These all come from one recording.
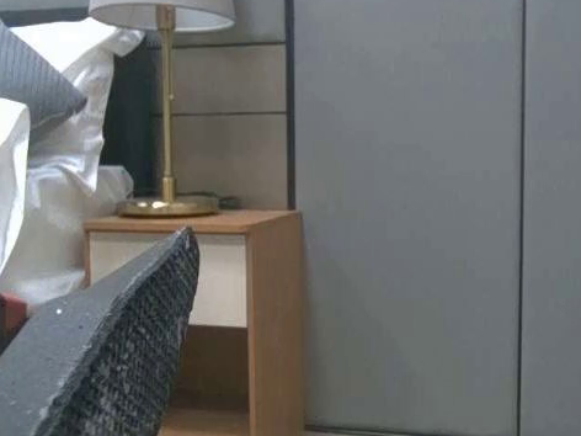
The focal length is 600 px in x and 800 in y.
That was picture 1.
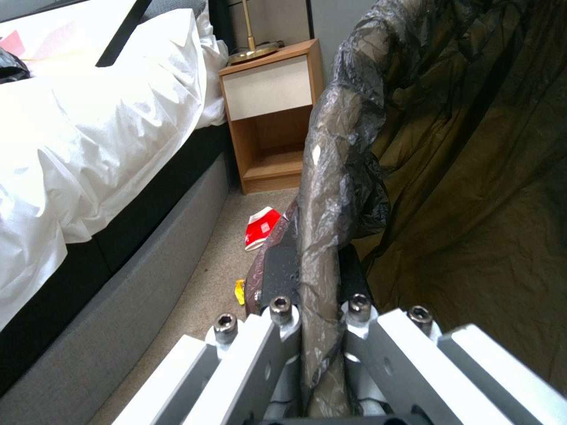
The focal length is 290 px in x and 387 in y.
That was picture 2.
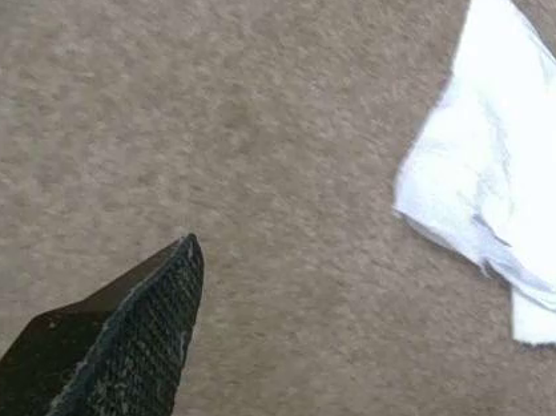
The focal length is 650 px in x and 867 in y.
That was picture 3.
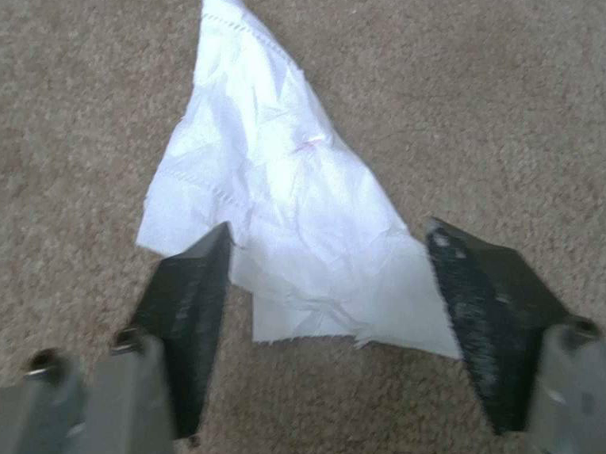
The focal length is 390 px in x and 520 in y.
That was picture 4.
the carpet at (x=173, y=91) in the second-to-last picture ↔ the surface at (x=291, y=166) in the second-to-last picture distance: 0.06 metres
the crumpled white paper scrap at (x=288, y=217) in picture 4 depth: 0.15 metres
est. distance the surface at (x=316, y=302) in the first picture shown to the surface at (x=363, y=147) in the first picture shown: 0.32 metres
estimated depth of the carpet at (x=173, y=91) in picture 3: 0.27 metres
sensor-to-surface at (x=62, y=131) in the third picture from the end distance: 0.56 metres
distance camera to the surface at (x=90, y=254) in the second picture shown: 0.69 metres
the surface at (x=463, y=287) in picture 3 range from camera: 0.22 metres
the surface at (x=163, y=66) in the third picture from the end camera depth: 0.83 metres
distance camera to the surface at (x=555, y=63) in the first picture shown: 1.20 metres
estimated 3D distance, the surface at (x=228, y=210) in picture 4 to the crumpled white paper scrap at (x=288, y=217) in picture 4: 0.02 metres
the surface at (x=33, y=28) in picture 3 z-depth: 0.29 metres
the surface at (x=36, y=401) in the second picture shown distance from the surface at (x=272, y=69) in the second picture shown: 1.01 metres
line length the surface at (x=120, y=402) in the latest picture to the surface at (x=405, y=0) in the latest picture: 0.19 metres
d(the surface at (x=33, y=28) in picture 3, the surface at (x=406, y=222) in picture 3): 0.17 metres
